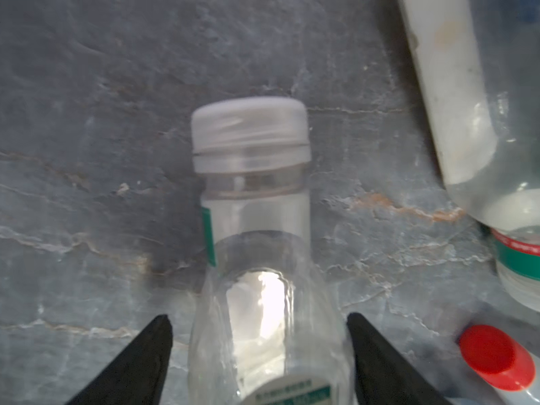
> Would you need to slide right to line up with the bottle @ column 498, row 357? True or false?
true
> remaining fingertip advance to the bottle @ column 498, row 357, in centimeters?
2.3 cm
